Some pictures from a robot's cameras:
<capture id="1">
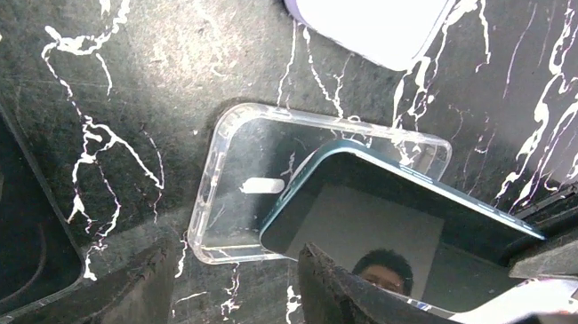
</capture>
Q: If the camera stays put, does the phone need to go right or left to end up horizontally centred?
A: Left
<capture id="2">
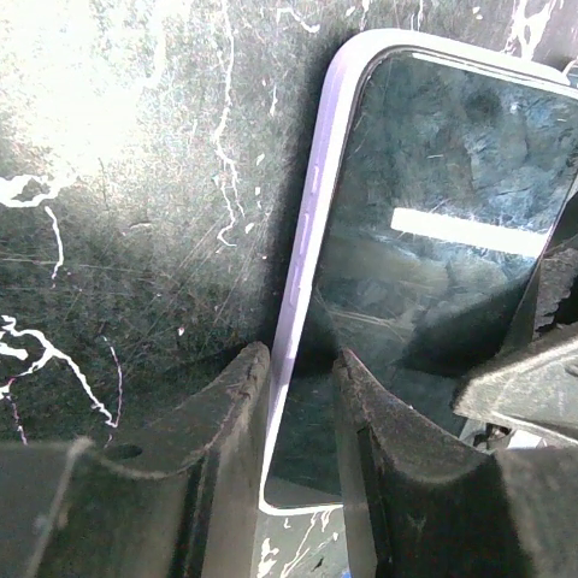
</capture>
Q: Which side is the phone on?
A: Right
